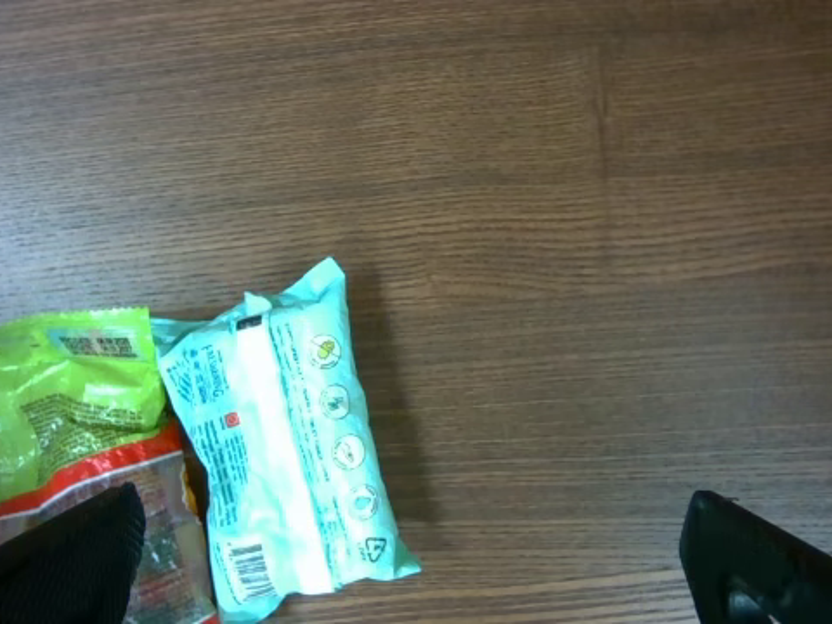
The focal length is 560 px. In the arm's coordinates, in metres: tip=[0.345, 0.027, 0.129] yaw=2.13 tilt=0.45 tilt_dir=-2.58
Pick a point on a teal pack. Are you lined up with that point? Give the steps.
Teal pack: at (257, 366)
Where the gripper would land: (413, 402)
Error right in the image ~ -0.058 m
Error up in the image ~ 0.016 m
Image right, in the arm's axes = (cos(yaw), sin(yaw)) = (cos(2.13), sin(2.13)) = (-0.531, 0.848)
Image up, in the arm's axes = (-sin(yaw), cos(yaw)) = (-0.848, -0.531)
Move = error right * image right + error up * image up = -0.058 * (-0.531, 0.848) + 0.016 * (-0.848, -0.531) = (0.017, -0.058) m
Target = tip + move = (0.345, 0.027) + (0.017, -0.058) = (0.362, -0.031) m
Distance to move = sqrt(0.017**2 + (-0.058)**2) = 0.060 m
Lined up (within 0.02 m)? 0.060 >= 0.02, so no
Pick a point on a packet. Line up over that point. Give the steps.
Packet: at (14, 422)
Where the gripper would land: (413, 402)
Error right in the image ~ -0.162 m
Error up in the image ~ -0.008 m
Image right, in the arm's axes = (cos(yaw), sin(yaw)) = (cos(2.13), sin(2.13)) = (-0.531, 0.848)
Image up, in the arm's axes = (-sin(yaw), cos(yaw)) = (-0.848, -0.531)
Move = error right * image right + error up * image up = -0.162 * (-0.531, 0.848) + (-0.008) * (-0.848, -0.531) = (0.093, -0.133) m
Target = tip + move = (0.345, 0.027) + (0.093, -0.133) = (0.438, -0.106) m
Distance to move = sqrt(0.093**2 + (-0.133)**2) = 0.162 m
Lined up before the move (within 0.02 m)? 0.162 >= 0.02, so no
